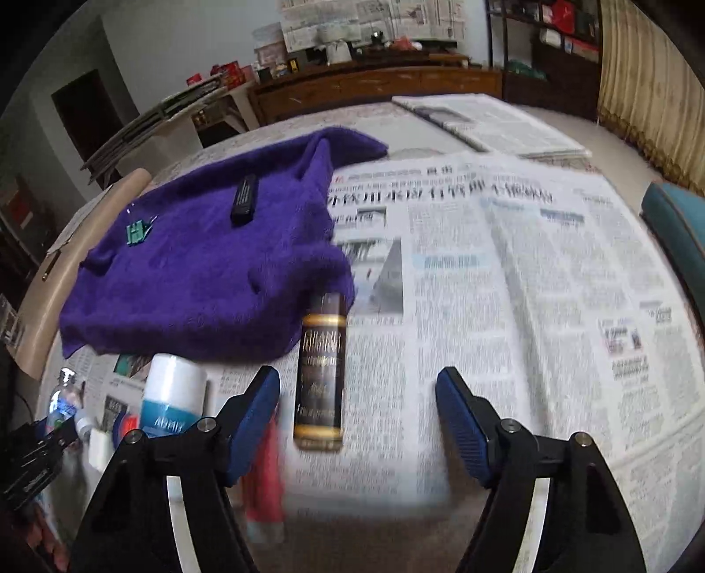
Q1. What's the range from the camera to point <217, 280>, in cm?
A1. about 18.2 cm

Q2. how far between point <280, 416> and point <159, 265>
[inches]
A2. about 8.0 in

